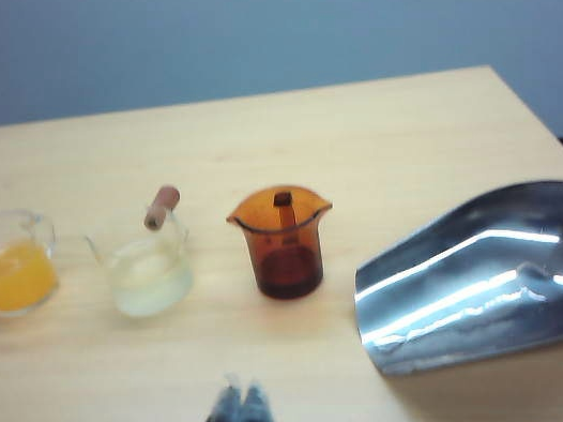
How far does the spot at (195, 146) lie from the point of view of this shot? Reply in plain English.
The range from the camera to the spot at (195, 146) is 58.9 centimetres.
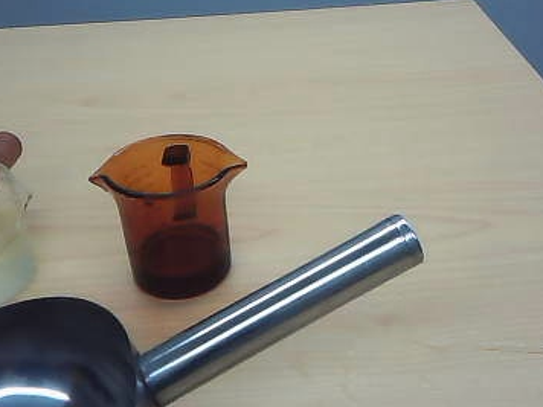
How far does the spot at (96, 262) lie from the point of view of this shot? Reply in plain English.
The range from the camera to the spot at (96, 262) is 36.2 centimetres.
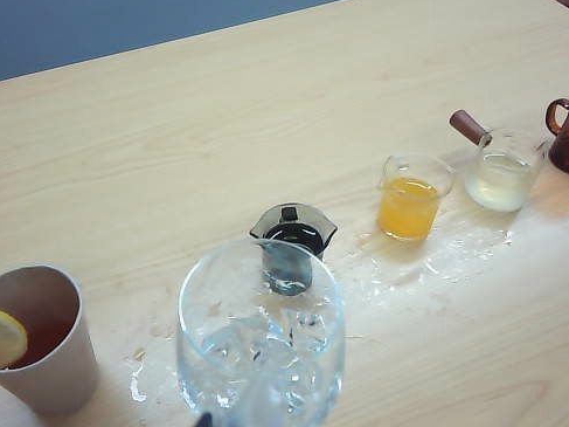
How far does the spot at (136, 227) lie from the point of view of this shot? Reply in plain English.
The range from the camera to the spot at (136, 227) is 49.4 centimetres.
